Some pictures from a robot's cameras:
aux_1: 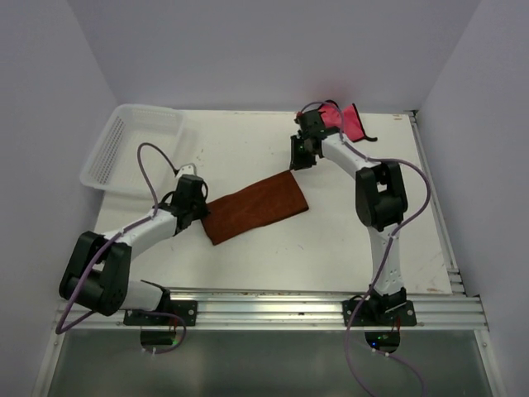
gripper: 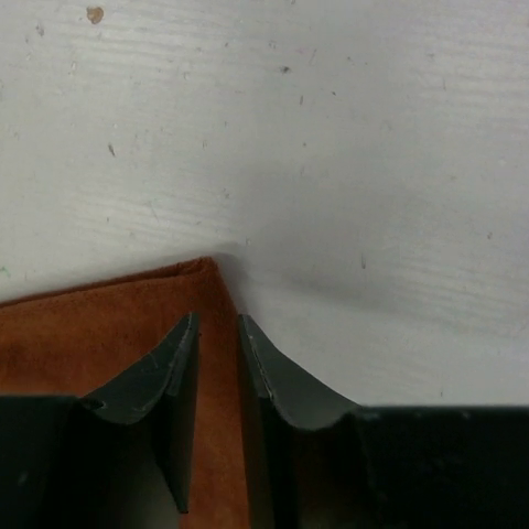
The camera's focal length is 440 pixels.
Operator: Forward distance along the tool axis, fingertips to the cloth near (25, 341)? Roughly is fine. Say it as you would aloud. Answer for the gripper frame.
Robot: One inch
